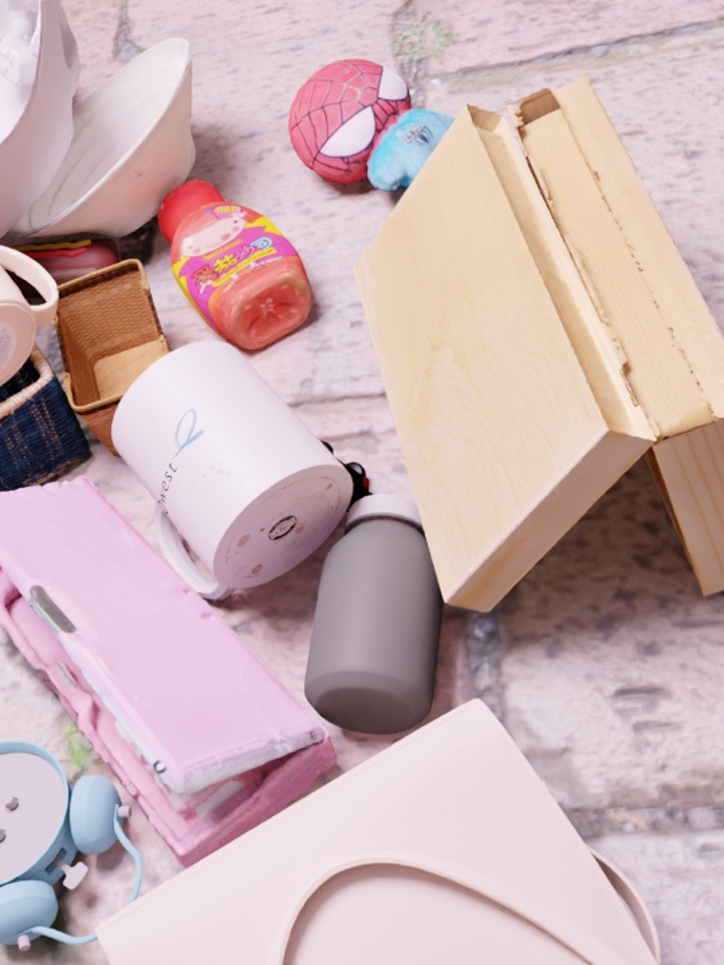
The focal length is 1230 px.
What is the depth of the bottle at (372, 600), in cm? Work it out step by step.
Edges: (397, 495), (362, 734)
Physical size ≈ 11.5 cm
Size in pixels = sqrt((397 - 362)^2 + (734 - 495)^2) = 242 px
Distance from the camera = focal length * physical size / size in pixels = 1230 * 11.5 / 242 = 58.5 cm
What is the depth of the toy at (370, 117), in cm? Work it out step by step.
Edges: (305, 81), (418, 172)
Physical size ≈ 9.7 cm
Size in pixels = sqrt((418 - 305)^2 + (172 - 81)^2) = 145 px
Distance from the camera = focal length * physical size / size in pixels = 1230 * 9.7 / 145 = 82.3 cm
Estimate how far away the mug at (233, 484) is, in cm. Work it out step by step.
Edges: (135, 379), (304, 561)
Physical size ≈ 12.8 cm
Size in pixels = sqrt((304 - 135)^2 + (561 - 379)^2) = 248 px
Distance from the camera = focal length * physical size / size in pixels = 1230 * 12.8 / 248 = 63.5 cm
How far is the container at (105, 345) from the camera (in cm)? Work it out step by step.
Edges: (61, 285), (115, 451)
Physical size ≈ 10.6 cm
Size in pixels = sqrt((115 - 61)^2 + (451 - 285)^2) = 175 px
Distance from the camera = focal length * physical size / size in pixels = 1230 * 10.6 / 175 = 74.5 cm
